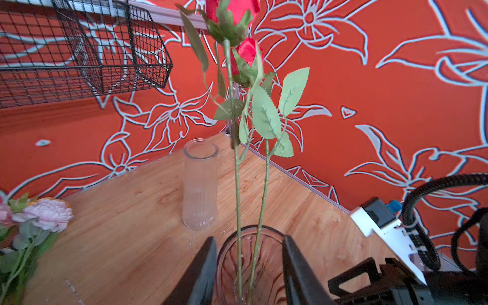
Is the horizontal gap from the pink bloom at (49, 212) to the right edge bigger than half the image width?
yes
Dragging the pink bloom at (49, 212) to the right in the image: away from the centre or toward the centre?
toward the centre
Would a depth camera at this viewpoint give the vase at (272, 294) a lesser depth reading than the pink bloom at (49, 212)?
yes
